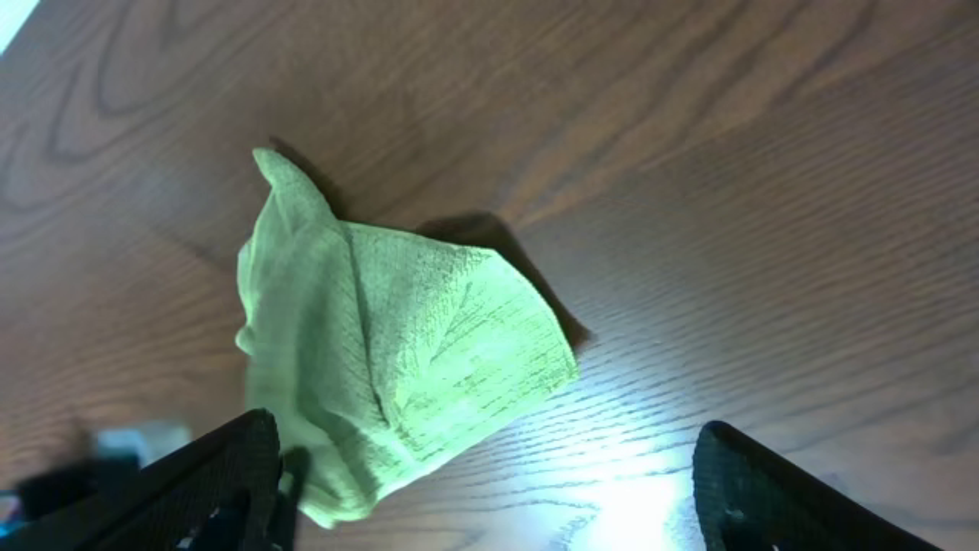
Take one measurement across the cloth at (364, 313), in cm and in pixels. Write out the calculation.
Actual span ~ 24.8 cm
Opposite edges: (259, 148), (455, 455)
Span in pixels = sqrt((455 - 259)**2 + (455 - 148)**2) = 364 px
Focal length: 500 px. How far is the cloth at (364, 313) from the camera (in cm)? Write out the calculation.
Depth = focal length * actual span / span in pixels = 500 * 24.8 / 364 = 34.1 cm
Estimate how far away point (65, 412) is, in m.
0.545
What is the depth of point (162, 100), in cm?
38.4
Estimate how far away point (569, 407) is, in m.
0.300
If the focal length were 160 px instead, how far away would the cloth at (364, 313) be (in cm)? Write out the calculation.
Depth = focal length * actual span / span in pixels = 160 * 24.8 / 364 = 10.9 cm
